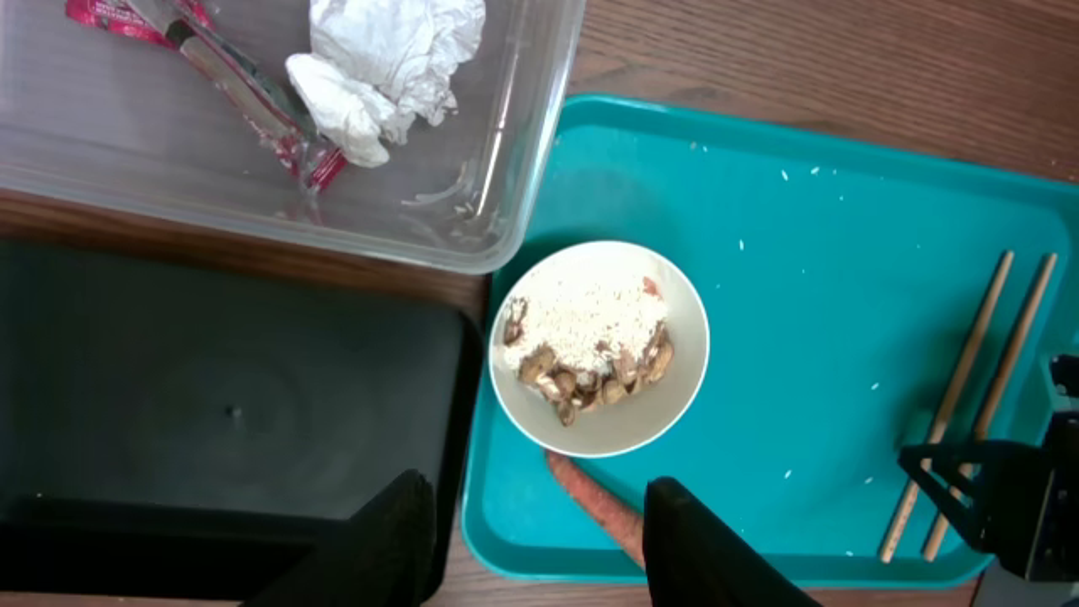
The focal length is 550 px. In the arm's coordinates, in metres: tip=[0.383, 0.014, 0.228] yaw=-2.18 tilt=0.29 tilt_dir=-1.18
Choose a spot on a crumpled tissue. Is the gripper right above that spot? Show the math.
Crumpled tissue: at (380, 69)
Where the gripper would land: (477, 280)
Offset right in the picture ≈ -0.044 m
Offset up in the picture ≈ 0.106 m
Picture right, in the arm's axes = (cos(yaw), sin(yaw)) = (cos(-2.18), sin(-2.18)) = (-0.572, -0.820)
Picture up, in the arm's axes = (-sin(yaw), cos(yaw)) = (0.820, -0.572)
Move = offset right · picture right + offset up · picture up = -0.044 · (-0.572, -0.820) + 0.106 · (0.820, -0.572) = (0.112, -0.025) m
Target = tip + move = (0.383, 0.014) + (0.112, -0.025) = (0.495, -0.011) m
Distance to move = √(0.112² + (-0.025)²) = 0.115 m
Lined up (within 0.02 m)? 0.115 ≥ 0.02, so no
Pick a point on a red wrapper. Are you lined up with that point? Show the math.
Red wrapper: at (255, 85)
Where the gripper would land: (477, 280)
Offset right in the picture ≈ -0.093 m
Offset up in the picture ≈ 0.095 m
Picture right, in the arm's axes = (cos(yaw), sin(yaw)) = (cos(-2.18), sin(-2.18)) = (-0.572, -0.820)
Picture up, in the arm's axes = (-sin(yaw), cos(yaw)) = (0.820, -0.572)
Move = offset right · picture right + offset up · picture up = -0.093 · (-0.572, -0.820) + 0.095 · (0.820, -0.572) = (0.131, 0.022) m
Target = tip + move = (0.383, 0.014) + (0.131, 0.022) = (0.514, 0.036) m
Distance to move = √(0.131² + 0.022²) = 0.133 m
Lined up (within 0.02 m)? 0.133 ≥ 0.02, so no
